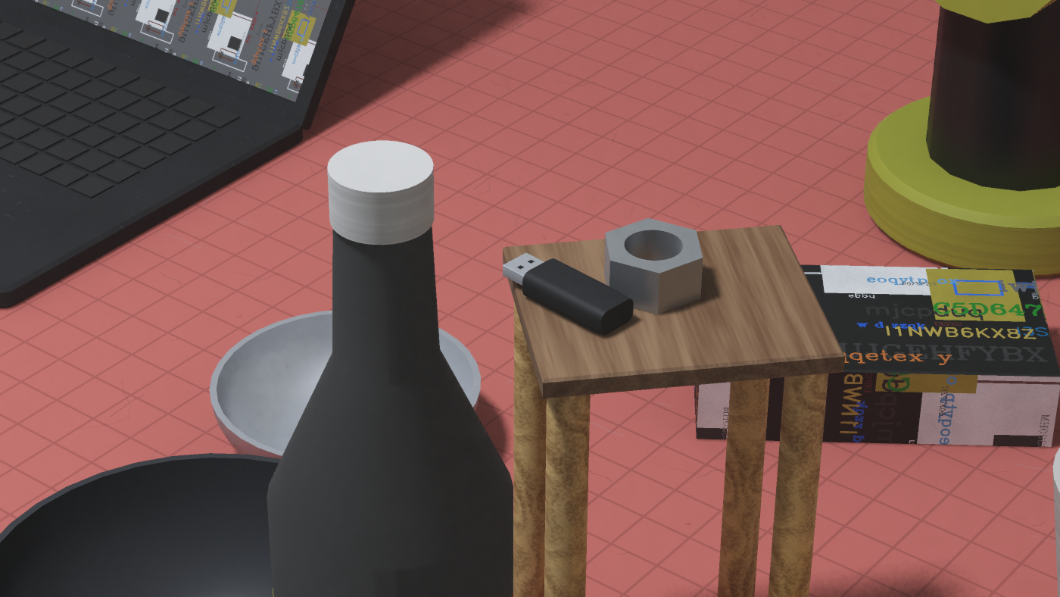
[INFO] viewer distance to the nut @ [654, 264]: 33 inches
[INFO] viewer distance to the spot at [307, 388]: 44 inches
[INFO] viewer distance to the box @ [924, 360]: 42 inches
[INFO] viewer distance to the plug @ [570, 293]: 33 inches
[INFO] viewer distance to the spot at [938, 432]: 43 inches
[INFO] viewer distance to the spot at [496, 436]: 43 inches
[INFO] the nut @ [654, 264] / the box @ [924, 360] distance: 11 inches
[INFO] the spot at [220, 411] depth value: 41 inches
